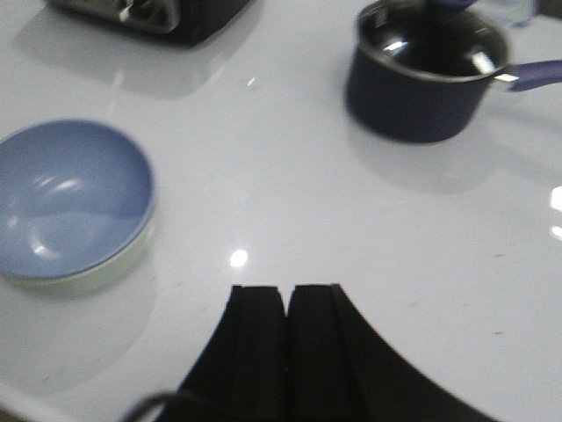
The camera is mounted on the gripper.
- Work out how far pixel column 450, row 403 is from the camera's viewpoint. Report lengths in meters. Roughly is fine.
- 0.07 meters
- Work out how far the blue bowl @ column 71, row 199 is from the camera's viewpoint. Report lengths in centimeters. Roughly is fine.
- 39 centimeters
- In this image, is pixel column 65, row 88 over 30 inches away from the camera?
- No
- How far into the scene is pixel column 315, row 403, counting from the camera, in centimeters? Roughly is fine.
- 8 centimeters
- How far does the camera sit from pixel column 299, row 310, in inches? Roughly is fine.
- 4 inches
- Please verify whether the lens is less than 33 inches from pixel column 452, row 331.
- Yes
